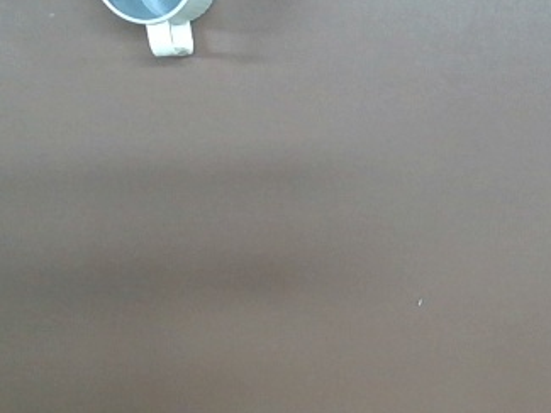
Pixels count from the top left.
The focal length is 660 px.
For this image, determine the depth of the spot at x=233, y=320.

About 26.7 in from the camera.

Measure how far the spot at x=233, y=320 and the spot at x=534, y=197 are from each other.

I'd say 12.7 in.

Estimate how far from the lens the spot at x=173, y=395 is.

Roughly 27.8 in from the viewpoint.

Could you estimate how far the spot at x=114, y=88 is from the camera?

Somewhere near 25.1 in.

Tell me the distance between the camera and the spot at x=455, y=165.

23.9 in from the camera.

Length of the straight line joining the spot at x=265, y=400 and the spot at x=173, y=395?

Approximately 3.8 in.

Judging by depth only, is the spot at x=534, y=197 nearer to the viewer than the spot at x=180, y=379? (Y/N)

Y

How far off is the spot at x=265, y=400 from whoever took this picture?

Around 27.3 in.

